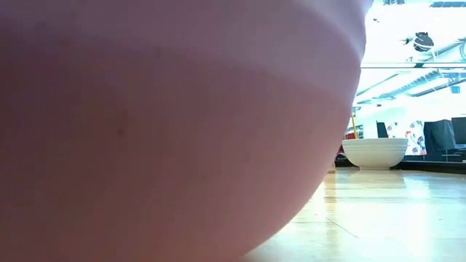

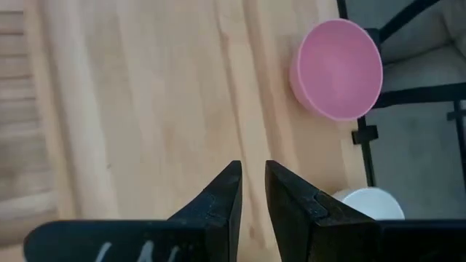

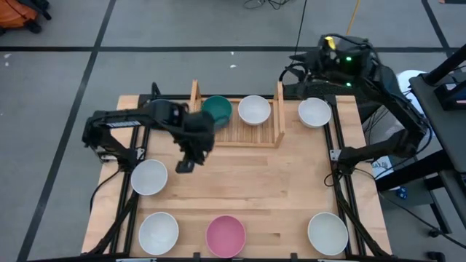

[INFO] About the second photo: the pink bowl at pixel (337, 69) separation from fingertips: 0.38 m
